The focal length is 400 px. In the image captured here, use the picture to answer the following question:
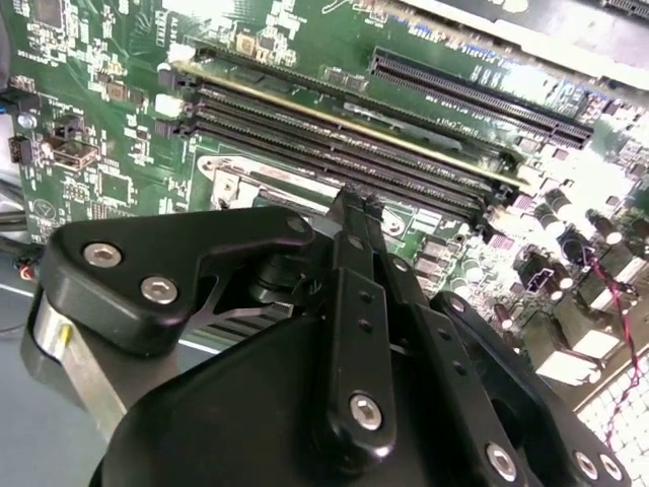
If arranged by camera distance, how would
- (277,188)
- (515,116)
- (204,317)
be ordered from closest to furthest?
(204,317), (515,116), (277,188)

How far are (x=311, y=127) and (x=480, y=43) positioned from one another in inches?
3.71

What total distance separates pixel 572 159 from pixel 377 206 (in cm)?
8.9

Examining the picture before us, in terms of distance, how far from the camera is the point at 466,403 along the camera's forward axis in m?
0.073

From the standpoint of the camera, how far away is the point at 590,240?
187 mm

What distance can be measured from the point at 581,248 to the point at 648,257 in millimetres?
29

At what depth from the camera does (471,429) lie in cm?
6.7

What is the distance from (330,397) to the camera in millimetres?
62

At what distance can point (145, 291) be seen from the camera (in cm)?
6.9

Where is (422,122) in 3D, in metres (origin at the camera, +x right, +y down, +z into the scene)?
(0.042, -0.050, 0.168)

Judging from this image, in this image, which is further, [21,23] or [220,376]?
[21,23]

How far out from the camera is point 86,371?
69 mm

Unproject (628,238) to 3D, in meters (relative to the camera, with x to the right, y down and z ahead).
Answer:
(0.141, -0.001, 0.183)

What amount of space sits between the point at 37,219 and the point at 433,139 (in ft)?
0.706

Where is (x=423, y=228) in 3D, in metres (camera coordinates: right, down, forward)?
(0.049, -0.006, 0.195)

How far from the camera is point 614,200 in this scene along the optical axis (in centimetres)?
17.5

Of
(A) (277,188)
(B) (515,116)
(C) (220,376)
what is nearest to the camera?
(C) (220,376)

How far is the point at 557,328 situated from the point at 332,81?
163 mm

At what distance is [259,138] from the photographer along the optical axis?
0.178m

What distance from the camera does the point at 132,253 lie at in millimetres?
76

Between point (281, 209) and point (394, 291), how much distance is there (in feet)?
0.128

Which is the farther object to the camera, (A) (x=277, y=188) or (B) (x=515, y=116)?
(A) (x=277, y=188)
